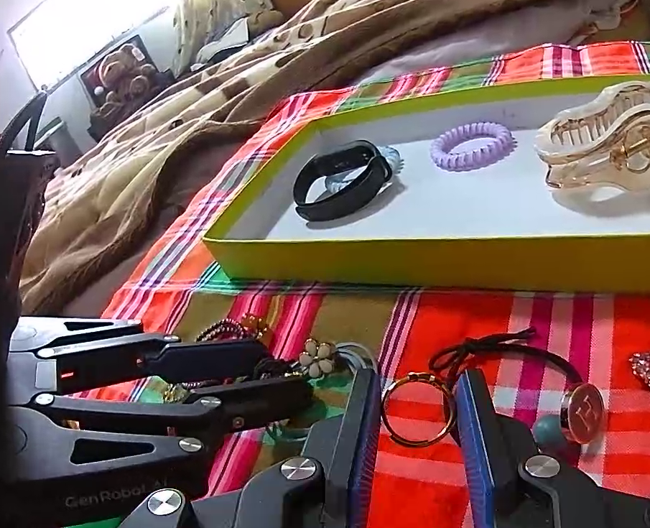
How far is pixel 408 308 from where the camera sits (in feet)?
0.64

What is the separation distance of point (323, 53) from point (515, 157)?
478 mm

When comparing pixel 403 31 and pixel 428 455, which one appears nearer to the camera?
pixel 428 455

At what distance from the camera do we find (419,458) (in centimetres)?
14.3

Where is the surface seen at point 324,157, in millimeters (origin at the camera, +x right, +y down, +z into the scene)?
(-2, -72, 298)

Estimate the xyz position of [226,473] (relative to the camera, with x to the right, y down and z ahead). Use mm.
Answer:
(-47, 91, 178)

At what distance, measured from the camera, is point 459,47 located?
57.9cm

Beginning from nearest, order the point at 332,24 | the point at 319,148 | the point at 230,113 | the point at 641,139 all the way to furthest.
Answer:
the point at 641,139 → the point at 319,148 → the point at 230,113 → the point at 332,24

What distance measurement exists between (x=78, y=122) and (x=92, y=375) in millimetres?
2705

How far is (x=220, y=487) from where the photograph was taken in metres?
0.17

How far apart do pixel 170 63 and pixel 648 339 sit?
2.67m

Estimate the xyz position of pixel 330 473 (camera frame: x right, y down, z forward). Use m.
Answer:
(0.000, 0.041, 0.080)

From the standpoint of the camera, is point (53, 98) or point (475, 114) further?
point (53, 98)

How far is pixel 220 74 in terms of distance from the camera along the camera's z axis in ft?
3.67

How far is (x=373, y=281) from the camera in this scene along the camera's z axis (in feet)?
0.71

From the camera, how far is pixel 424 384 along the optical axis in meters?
0.17

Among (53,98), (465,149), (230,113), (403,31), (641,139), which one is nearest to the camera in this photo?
(641,139)

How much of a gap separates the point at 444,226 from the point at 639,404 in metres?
0.14

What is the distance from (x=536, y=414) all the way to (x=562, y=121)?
0.14m

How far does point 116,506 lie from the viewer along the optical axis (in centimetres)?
10.0

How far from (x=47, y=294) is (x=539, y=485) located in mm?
682

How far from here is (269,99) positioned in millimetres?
626

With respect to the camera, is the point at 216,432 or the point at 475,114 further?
the point at 475,114
